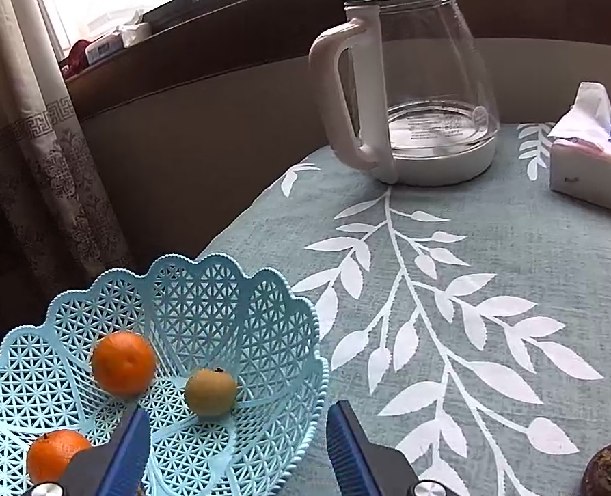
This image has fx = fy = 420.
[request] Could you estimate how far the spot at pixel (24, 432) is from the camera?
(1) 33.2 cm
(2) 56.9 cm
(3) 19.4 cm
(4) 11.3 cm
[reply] 3
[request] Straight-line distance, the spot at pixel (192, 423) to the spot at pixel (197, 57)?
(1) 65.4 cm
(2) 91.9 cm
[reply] 1
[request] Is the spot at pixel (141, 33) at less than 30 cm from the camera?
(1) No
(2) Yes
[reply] 1
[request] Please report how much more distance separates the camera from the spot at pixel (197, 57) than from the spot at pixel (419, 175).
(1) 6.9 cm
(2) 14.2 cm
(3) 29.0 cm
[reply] 3
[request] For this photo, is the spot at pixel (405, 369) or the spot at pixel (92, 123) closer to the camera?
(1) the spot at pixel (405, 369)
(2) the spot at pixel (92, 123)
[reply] 1
